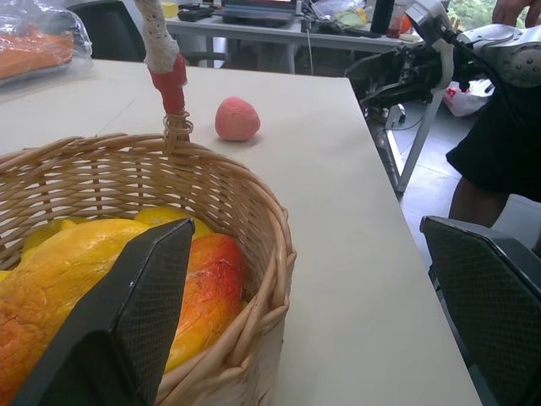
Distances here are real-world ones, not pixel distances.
| the spot at (482, 341) to the spot at (356, 224) dist | 26 cm. |
| the spot at (385, 340) observed depth | 24 cm. |
| the spot at (112, 174) distance from lens | 25 cm. |
| camera range to the spot at (131, 205) | 27 cm. |
| real distance the spot at (385, 340) to the spot at (112, 174) | 23 cm. |
| 3D dist the spot at (35, 66) to the spot at (487, 279) | 75 cm. |
| distance camera to the spot at (35, 66) | 59 cm. |
